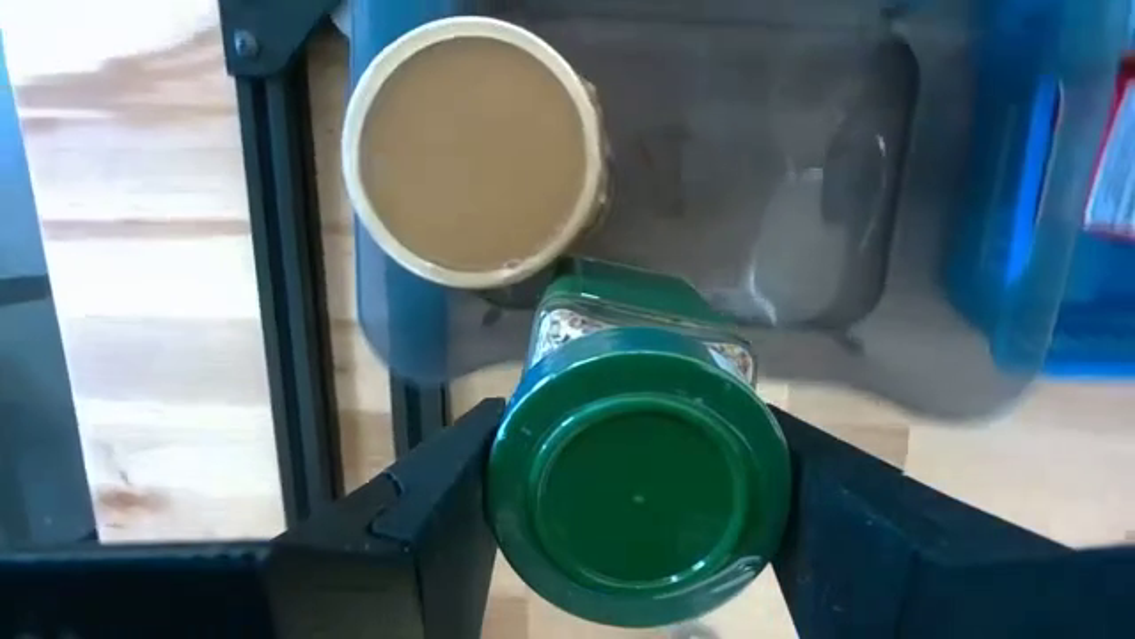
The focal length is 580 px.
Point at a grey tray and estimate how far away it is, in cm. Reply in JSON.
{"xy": [816, 212], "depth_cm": 23.4}
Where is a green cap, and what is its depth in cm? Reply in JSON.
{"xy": [641, 480], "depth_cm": 8.0}
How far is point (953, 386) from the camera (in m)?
0.243
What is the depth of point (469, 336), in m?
0.257
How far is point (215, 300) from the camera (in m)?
0.269
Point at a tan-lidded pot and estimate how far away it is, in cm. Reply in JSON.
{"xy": [472, 151], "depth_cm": 13.1}
